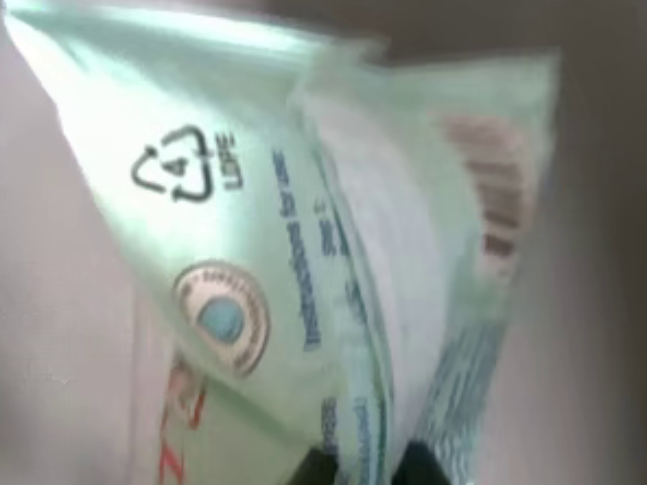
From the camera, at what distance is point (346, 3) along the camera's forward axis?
179mm

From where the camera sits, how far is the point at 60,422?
0.594 ft

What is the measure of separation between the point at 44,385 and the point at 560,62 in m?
0.155

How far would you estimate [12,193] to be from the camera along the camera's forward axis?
0.176 metres

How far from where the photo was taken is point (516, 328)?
0.187m

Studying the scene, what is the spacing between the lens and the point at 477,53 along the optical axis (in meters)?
0.182

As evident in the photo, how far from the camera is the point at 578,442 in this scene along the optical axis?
0.621 ft

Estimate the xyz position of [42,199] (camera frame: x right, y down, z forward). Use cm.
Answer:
(-6.8, -1.0, 17.6)

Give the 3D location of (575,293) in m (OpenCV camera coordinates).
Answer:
(0.068, 0.014, 0.187)

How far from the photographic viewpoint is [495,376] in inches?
7.38

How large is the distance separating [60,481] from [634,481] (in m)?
0.151

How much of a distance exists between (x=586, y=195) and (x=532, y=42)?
0.043m

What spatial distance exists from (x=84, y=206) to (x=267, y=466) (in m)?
0.083

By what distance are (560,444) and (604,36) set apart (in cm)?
11.0

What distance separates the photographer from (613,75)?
0.184m

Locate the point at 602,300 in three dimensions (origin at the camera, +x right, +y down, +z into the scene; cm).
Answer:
(7.5, 1.6, 18.7)

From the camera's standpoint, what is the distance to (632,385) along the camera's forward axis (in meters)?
0.188
